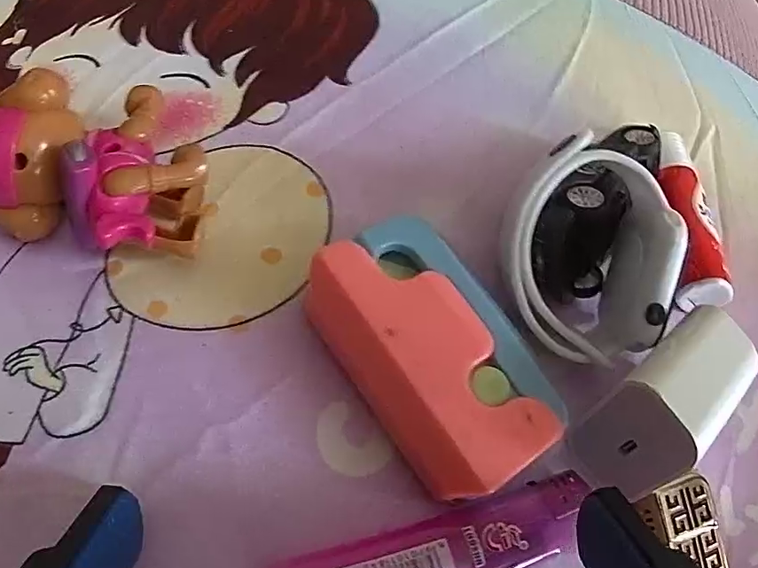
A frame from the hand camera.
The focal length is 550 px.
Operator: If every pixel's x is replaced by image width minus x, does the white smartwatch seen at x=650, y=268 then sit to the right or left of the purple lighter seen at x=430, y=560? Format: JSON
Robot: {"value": "left"}
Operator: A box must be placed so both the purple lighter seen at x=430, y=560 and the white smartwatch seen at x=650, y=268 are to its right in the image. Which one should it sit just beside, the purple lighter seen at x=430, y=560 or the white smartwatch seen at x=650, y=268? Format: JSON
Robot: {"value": "the purple lighter"}
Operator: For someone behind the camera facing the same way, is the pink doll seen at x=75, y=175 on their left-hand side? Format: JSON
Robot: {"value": "yes"}
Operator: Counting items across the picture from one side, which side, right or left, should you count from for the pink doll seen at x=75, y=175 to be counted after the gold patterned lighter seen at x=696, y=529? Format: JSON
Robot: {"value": "right"}
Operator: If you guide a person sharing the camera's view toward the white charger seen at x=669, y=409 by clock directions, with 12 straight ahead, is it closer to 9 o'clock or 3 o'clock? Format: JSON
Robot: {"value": "3 o'clock"}
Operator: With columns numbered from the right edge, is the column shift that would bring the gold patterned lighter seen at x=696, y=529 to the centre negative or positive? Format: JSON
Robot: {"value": "positive"}
